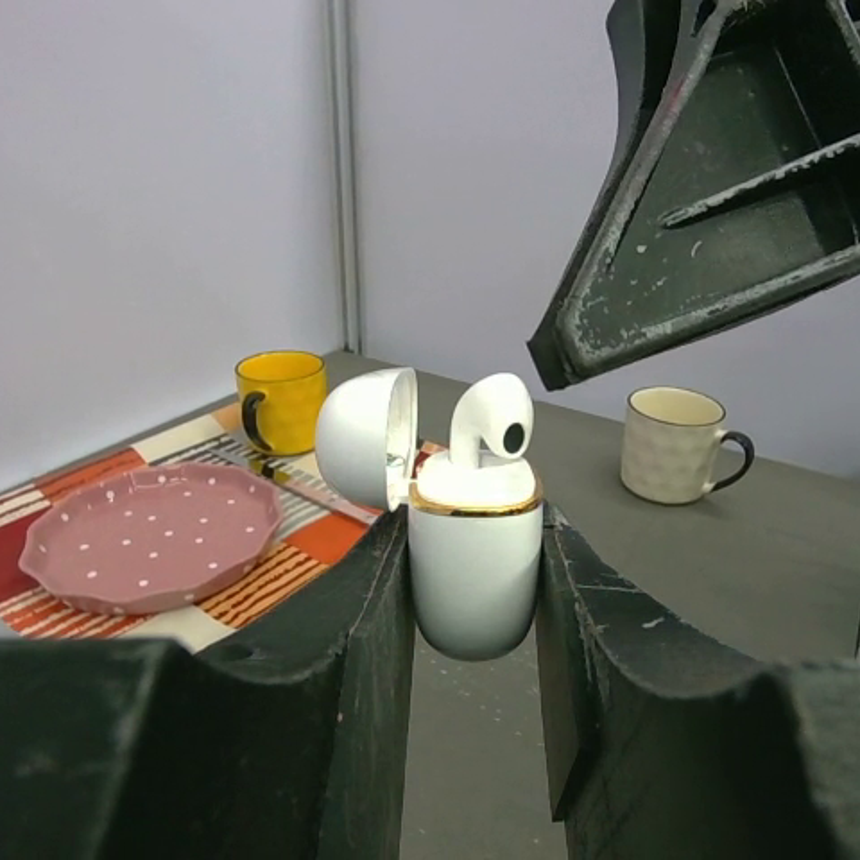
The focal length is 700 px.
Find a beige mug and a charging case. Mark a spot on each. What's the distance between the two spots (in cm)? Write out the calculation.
Beige mug: at (678, 443), depth ≈ 62.4 cm
Charging case: at (475, 570), depth ≈ 10.7 cm
Offset in the image plane ≈ 18.4 cm
Depth offset = 62.4 - 10.7 = 51.7 cm
Straight-line distance = √(offset in the image plane² + depth offset²) = √(18.4² + 51.7²) = 54.9 cm
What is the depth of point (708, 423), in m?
0.621
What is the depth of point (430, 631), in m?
0.113
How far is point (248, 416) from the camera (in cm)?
67.8
